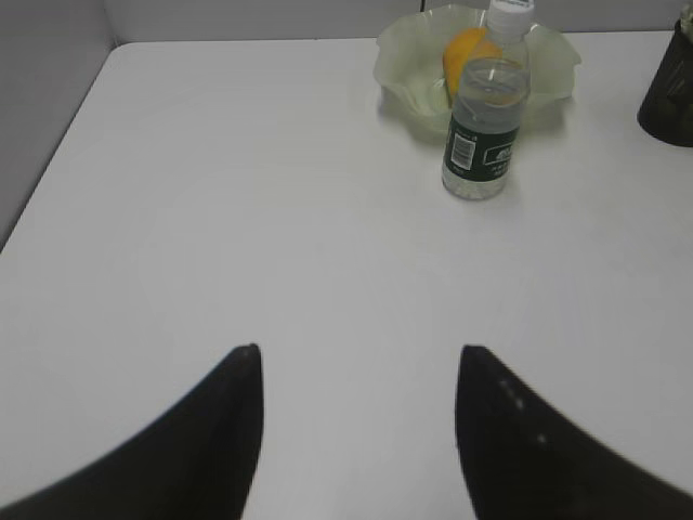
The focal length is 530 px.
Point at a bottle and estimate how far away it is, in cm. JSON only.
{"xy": [489, 102], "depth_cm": 41.4}
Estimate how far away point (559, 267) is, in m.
0.434
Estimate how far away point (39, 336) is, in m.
0.397
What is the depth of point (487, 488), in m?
0.097
